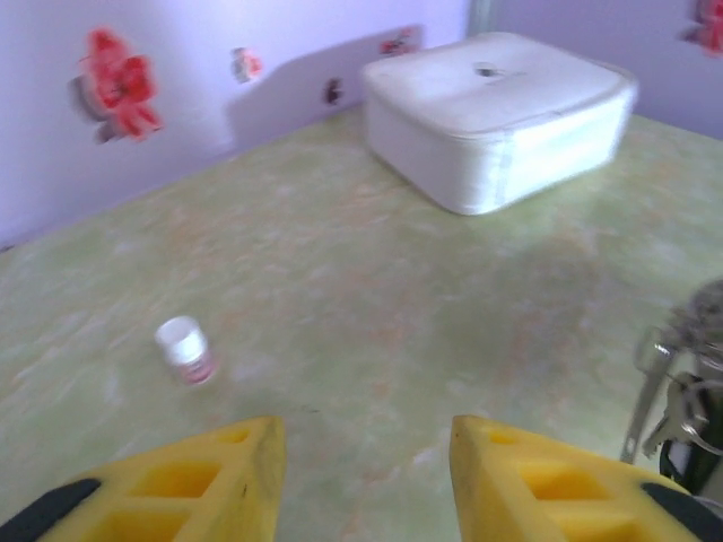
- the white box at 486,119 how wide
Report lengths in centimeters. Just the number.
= 29.7
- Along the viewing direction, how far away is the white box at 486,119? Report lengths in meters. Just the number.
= 0.427
